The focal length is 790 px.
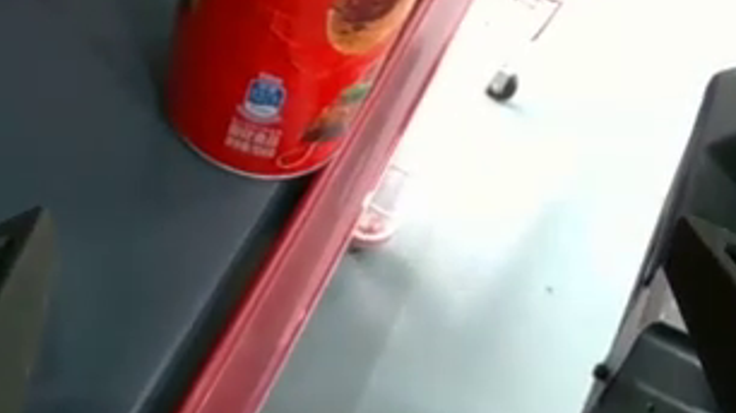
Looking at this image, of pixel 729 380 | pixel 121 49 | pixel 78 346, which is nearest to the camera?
pixel 729 380

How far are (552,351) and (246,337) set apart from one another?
1.318 metres

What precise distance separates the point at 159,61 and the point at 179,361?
0.362 feet

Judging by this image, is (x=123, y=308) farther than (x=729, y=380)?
Yes

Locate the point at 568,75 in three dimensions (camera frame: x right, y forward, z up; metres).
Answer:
(0.441, 1.835, 0.287)

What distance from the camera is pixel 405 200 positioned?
1482 millimetres

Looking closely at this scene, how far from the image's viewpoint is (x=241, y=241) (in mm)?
245

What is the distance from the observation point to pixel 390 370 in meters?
1.312

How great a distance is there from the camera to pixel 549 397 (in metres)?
1.427

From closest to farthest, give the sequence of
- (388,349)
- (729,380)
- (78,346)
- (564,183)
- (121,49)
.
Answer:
(729,380), (78,346), (121,49), (388,349), (564,183)

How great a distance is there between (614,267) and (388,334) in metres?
0.549

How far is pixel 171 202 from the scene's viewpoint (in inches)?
9.63

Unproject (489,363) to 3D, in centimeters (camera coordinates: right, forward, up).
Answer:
(21.2, 140.4, -28.3)

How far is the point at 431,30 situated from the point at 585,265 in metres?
1.343

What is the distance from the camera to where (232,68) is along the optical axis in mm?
224

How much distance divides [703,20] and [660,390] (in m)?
1.821

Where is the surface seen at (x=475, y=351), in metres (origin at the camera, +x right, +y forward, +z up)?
(0.186, 1.403, -0.261)

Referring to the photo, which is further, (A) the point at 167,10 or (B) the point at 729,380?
(A) the point at 167,10

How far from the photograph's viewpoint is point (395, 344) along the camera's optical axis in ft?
4.381

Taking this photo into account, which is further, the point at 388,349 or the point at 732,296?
the point at 388,349

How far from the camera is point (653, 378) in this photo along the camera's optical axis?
488mm

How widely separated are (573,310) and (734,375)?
4.834ft

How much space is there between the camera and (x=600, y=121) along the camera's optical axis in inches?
71.07
